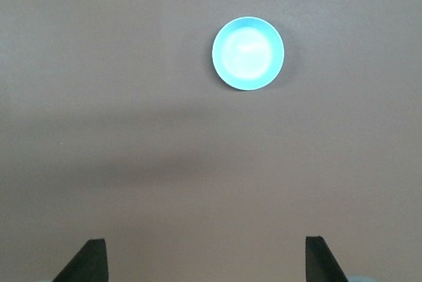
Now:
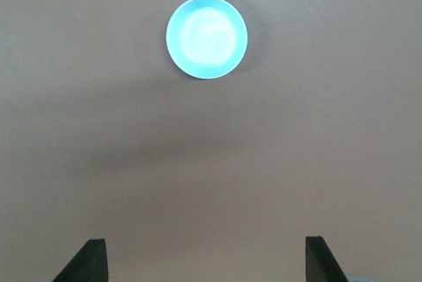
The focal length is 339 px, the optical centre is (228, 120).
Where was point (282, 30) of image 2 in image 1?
[314, 54]
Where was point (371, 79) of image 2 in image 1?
[389, 105]
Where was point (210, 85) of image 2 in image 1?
[243, 96]
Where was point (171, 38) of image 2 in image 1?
[215, 52]
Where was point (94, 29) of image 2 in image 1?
[145, 35]
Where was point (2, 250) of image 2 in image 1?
[24, 235]
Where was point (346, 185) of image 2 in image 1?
[358, 202]
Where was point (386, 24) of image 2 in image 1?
[406, 59]
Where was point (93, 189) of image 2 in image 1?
[121, 184]
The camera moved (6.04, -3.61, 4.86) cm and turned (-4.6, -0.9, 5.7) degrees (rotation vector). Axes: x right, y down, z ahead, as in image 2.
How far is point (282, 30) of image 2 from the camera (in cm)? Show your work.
Same point in image 1: (314, 54)
Lens distortion: small
Corrected for the turn = (314, 54) rotated by (4.6, 0.9, -5.7) degrees = (313, 16)
Disparity in x = 313 − 282 = 31 px
Pixels from centre = 313 − 228 = 85 px
Depth = (focal length × move right − pixels from centre × move ahead) / disparity = (339 × 6.04 − 85 × 4.86) / 31 = (2047.56 − 413.1) / 31 = 1634.46 / 31 = 52.7 cm
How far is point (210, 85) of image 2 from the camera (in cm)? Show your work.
Same point in image 1: (243, 96)
Lens distortion: small
Corrected for the turn = (243, 96) rotated by (4.6, 0.9, -5.7) degrees = (245, 67)
Disparity in x = 245 − 210 = 35 px
Pixels from centre = 245 − 228 = 17 px
Depth = (focal length × move right − pixels from centre × move ahead) / disparity = (339 × 6.04 − 17 × 4.86) / 35 = (2047.56 − 82.62) / 35 = 1964.94 / 35 = 56.1 cm
